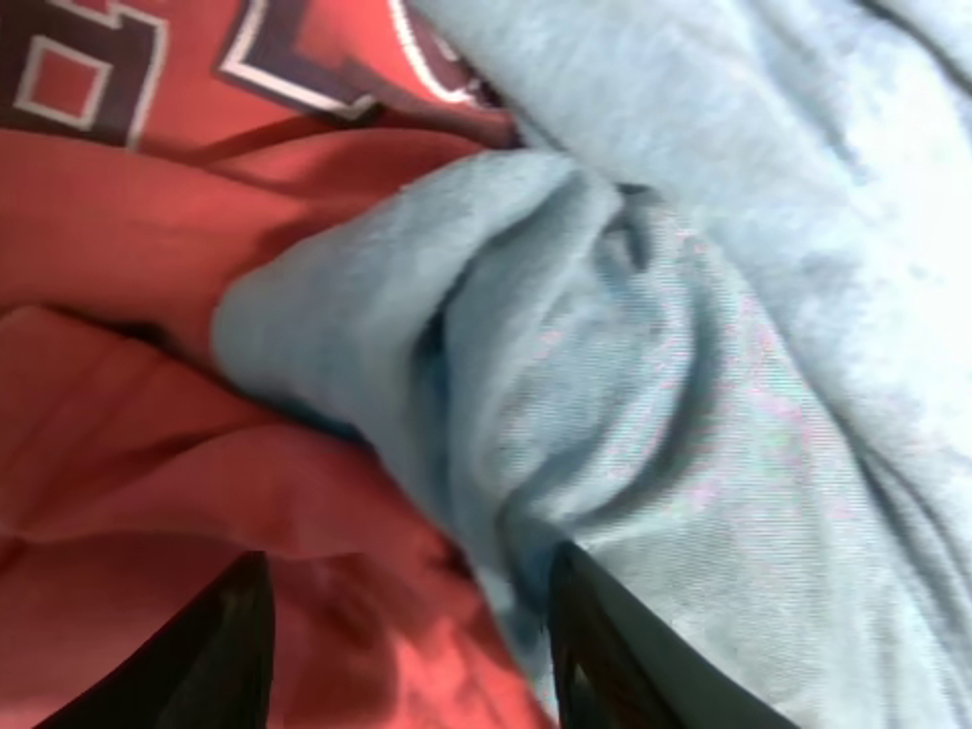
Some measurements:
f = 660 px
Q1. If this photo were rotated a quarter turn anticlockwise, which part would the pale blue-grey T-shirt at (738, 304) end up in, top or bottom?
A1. Top

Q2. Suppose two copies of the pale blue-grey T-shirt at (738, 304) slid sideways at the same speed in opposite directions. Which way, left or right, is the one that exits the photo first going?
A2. Right

